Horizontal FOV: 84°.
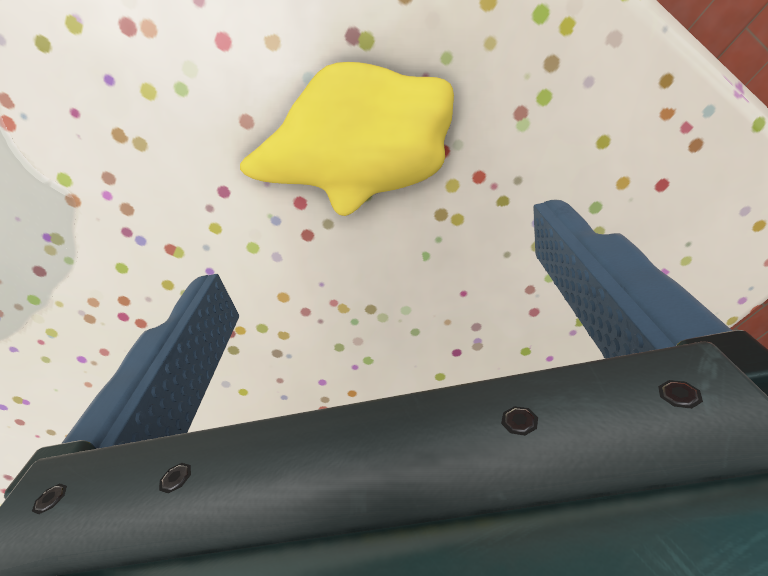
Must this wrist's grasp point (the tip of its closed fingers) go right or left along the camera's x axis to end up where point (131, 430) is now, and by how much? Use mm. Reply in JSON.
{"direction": "left", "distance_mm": 55}

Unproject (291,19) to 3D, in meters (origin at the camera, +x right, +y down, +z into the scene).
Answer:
(-0.046, -0.135, 0.215)

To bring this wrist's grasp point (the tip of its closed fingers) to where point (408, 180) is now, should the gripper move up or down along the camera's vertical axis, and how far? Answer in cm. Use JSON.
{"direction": "up", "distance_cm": 5.2}

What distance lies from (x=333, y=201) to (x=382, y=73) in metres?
0.072

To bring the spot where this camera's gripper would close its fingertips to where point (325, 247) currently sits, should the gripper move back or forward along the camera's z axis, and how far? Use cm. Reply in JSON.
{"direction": "forward", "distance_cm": 13.1}

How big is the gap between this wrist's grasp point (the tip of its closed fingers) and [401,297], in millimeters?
155

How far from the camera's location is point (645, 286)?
0.306ft

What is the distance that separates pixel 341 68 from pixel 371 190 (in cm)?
6.3

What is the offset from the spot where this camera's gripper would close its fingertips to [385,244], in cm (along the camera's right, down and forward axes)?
(0.4, -2.0, 13.1)

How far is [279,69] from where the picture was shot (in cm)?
22.7

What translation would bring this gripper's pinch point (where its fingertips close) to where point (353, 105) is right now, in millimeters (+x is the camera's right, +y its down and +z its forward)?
(-13, -86, 68)

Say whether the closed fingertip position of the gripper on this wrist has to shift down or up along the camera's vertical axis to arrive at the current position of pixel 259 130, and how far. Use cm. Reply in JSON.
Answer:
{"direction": "up", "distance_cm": 8.1}

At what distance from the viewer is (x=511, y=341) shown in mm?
330

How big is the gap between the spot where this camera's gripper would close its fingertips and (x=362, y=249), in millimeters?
134

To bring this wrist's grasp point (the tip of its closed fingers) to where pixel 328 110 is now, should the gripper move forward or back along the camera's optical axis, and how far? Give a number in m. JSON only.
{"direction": "forward", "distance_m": 0.069}

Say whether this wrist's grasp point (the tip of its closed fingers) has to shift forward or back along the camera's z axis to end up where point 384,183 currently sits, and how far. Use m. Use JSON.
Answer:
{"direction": "forward", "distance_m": 0.085}

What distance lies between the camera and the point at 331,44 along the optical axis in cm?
22.1

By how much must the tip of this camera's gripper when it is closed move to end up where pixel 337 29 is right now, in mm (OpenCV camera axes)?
(-21, -123, 65)

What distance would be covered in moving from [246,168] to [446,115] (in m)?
0.116

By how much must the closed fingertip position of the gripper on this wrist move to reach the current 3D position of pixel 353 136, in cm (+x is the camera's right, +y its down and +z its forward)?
(-1.3, -7.1, 7.2)
